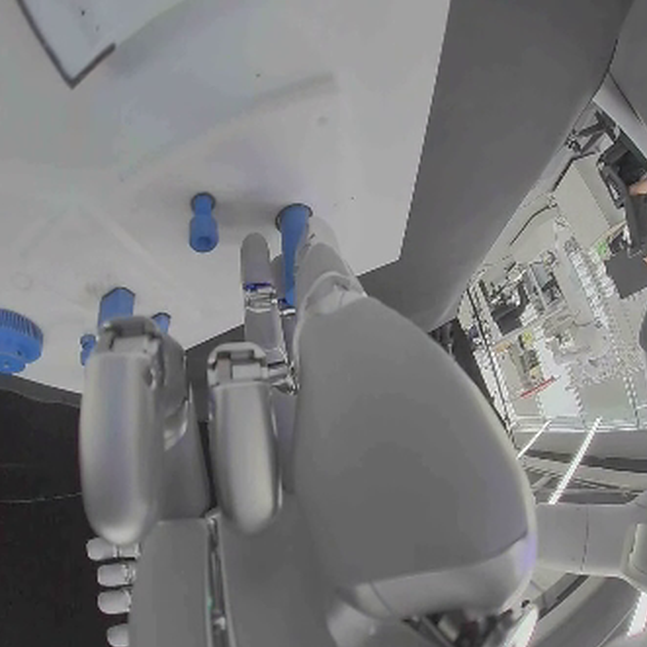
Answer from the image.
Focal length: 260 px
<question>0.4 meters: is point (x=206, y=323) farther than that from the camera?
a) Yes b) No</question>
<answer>b) No</answer>
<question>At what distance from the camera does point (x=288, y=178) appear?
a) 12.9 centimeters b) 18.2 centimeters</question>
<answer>a) 12.9 centimeters</answer>
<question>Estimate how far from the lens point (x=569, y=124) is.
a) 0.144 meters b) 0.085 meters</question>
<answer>a) 0.144 meters</answer>
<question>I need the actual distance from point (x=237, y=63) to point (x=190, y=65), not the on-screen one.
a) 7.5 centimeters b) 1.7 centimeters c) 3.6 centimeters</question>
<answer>b) 1.7 centimeters</answer>
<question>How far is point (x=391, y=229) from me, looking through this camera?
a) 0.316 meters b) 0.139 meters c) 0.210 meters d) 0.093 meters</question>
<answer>c) 0.210 meters</answer>
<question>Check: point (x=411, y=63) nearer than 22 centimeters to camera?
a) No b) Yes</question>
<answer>b) Yes</answer>
